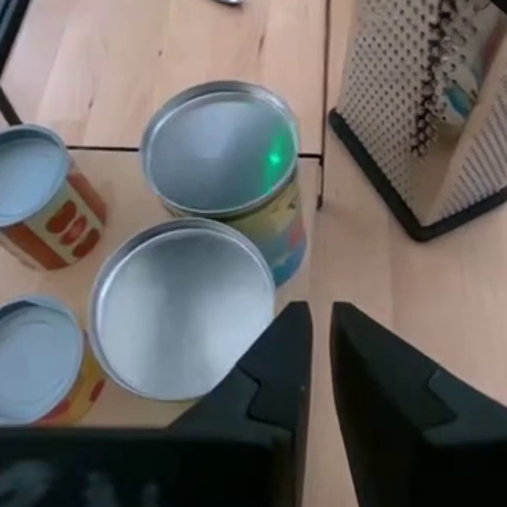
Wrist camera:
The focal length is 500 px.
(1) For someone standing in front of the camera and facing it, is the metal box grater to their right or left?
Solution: Left.
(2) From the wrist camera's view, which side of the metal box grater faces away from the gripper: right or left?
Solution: Right.
